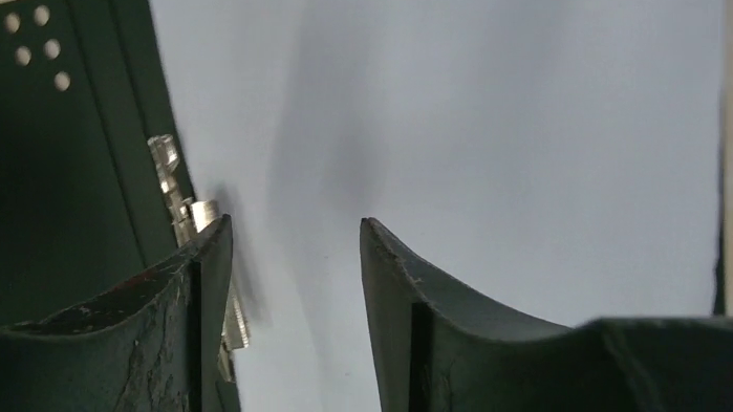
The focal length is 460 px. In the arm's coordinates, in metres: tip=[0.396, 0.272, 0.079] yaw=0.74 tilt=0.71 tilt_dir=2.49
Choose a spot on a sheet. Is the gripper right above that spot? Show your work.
Sheet: at (445, 70)
Where the gripper would land: (315, 189)
Error right in the picture ≈ 0.053 m
Error up in the picture ≈ 0.052 m
Picture right, in the arm's axes = (cos(yaw), sin(yaw)) = (cos(0.74), sin(0.74)) = (0.738, 0.674)
Picture up, in the arm's axes = (-sin(yaw), cos(yaw)) = (-0.674, 0.738)
Move = error right × picture right + error up × picture up = 0.053 × (0.738, 0.674) + 0.052 × (-0.674, 0.738) = (0.004, 0.074) m
Target = tip + move = (0.396, 0.272) + (0.004, 0.074) = (0.400, 0.346) m
Length of the move = √(0.004² + 0.074²) = 0.074 m
Lined up (within 0.02 m)? 0.074 ≥ 0.02, so no
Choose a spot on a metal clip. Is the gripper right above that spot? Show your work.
Metal clip: at (197, 213)
Where the gripper would land: (315, 189)
Error right in the picture ≈ -0.055 m
Error up in the picture ≈ -0.014 m
Picture right, in the arm's axes = (cos(yaw), sin(yaw)) = (cos(0.74), sin(0.74)) = (0.738, 0.674)
Picture up, in the arm's axes = (-sin(yaw), cos(yaw)) = (-0.674, 0.738)
Move = error right × picture right + error up × picture up = -0.055 × (0.738, 0.674) + (-0.014) × (-0.674, 0.738) = (-0.031, -0.047) m
Target = tip + move = (0.396, 0.272) + (-0.031, -0.047) = (0.365, 0.225) m
Length of the move = √((-0.031)² + (-0.047)²) = 0.056 m
Lined up (within 0.02 m)? 0.056 ≥ 0.02, so no
